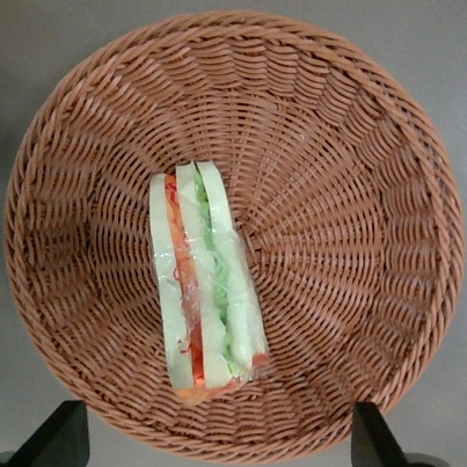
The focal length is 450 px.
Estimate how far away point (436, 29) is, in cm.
29.3
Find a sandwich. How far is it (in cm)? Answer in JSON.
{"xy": [205, 287], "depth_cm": 24.6}
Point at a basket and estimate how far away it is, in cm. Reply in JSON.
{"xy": [370, 212], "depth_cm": 31.0}
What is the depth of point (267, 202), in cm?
31.0
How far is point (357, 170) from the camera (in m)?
0.30
